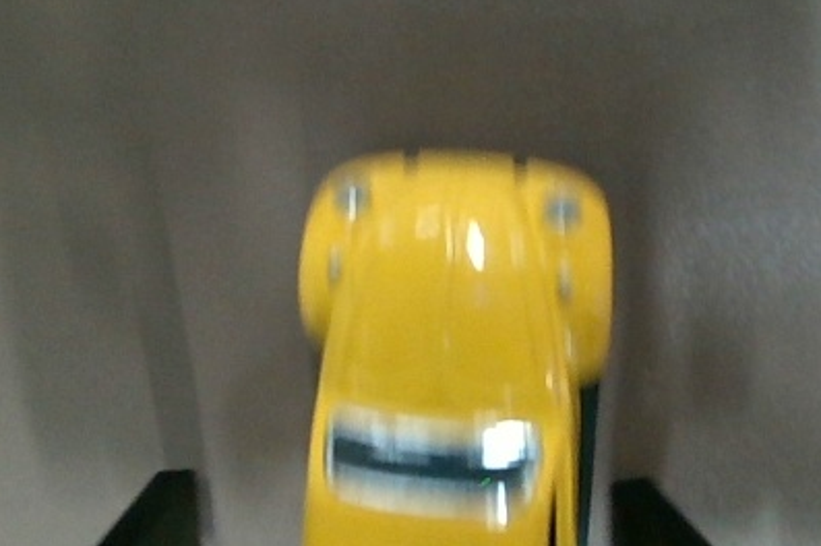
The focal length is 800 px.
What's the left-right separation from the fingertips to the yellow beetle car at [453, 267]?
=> Right 9 mm.
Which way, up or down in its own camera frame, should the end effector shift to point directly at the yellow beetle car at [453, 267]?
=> Up.
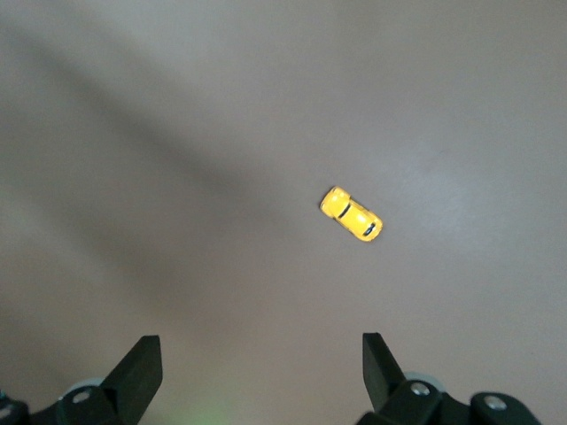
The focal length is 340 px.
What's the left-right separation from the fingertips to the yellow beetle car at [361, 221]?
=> Right 134 mm.
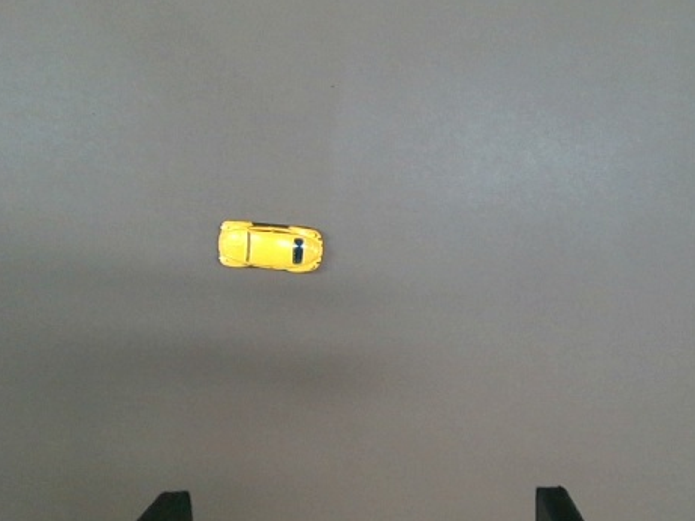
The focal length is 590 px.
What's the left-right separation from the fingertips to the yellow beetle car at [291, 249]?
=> Left 97 mm.
